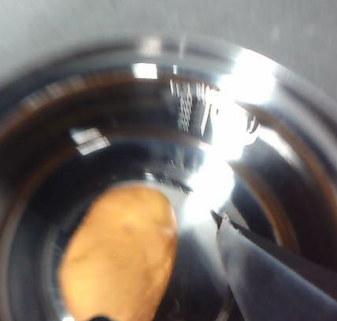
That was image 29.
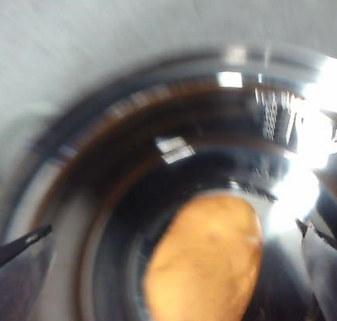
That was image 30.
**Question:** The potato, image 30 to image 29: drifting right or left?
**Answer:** Left.

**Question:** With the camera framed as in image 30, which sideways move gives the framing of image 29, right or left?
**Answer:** Right.

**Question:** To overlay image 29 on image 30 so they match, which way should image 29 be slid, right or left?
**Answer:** Right.

